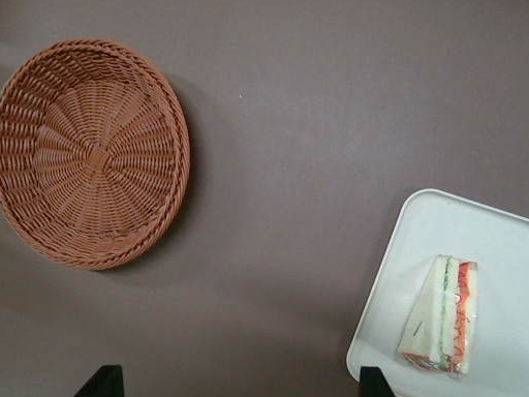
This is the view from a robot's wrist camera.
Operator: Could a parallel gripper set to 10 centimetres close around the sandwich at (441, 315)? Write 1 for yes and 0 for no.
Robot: 1
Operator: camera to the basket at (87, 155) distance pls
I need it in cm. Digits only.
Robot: 55.4
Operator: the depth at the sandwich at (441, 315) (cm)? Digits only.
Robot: 43.7
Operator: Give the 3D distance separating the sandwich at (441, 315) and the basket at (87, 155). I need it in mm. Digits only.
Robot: 500
